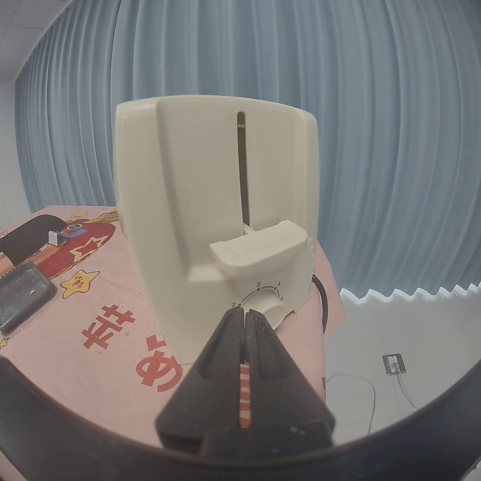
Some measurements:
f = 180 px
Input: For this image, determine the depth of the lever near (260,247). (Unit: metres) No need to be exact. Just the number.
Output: 0.09
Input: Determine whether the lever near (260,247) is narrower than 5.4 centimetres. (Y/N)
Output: Y
